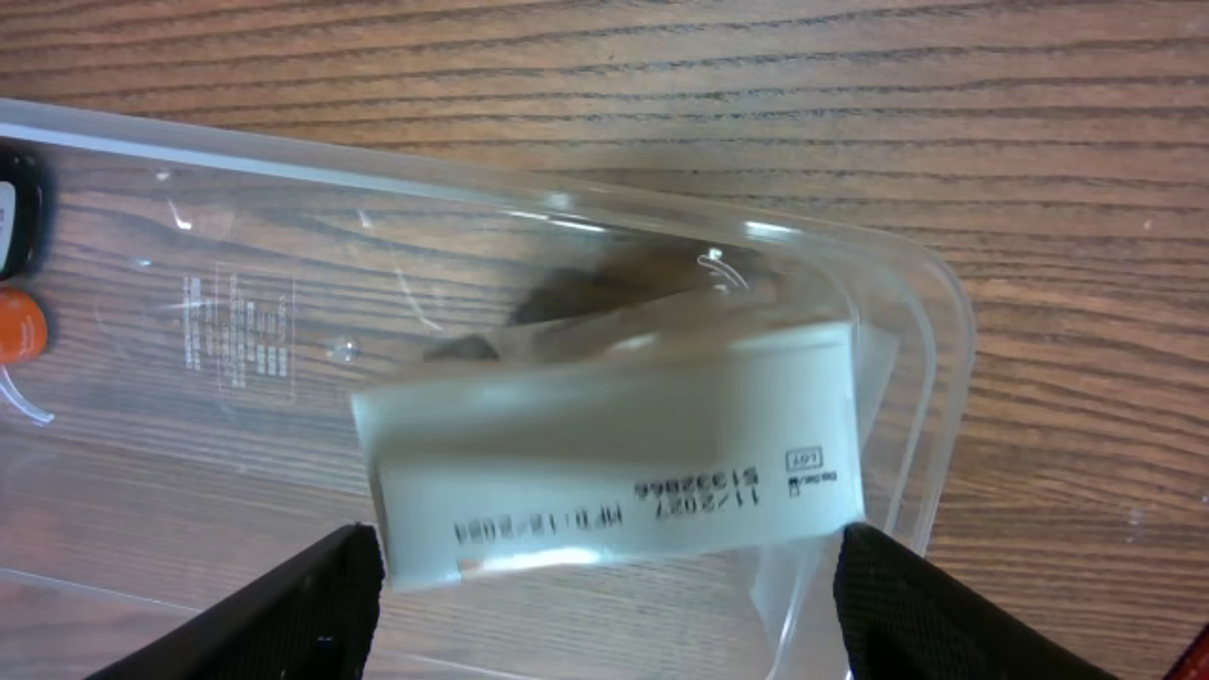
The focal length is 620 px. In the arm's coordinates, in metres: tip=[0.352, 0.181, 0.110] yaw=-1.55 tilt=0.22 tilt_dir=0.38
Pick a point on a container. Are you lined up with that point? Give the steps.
Container: pixel (261, 265)
Spot straight below the gripper: (607, 496)
Error right in the picture ≈ -0.130 m
Error up in the picture ≈ 0.032 m
Picture right, in the arm's axes = (cos(yaw), sin(yaw)) = (cos(-1.55), sin(-1.55)) = (0.021, -1.000)
Picture up, in the arm's axes = (-sin(yaw), cos(yaw)) = (1.000, 0.021)
Move = error right × picture right + error up × picture up = -0.130 × (0.021, -1.000) + 0.032 × (1.000, 0.021) = (0.029, 0.131) m
New position = tip + move = (0.352, 0.181) + (0.029, 0.131) = (0.381, 0.312) m
Length of the move = √(0.029² + 0.131²) = 0.134 m
Lined up (within 0.02 m)? 0.134 ≥ 0.02, so no
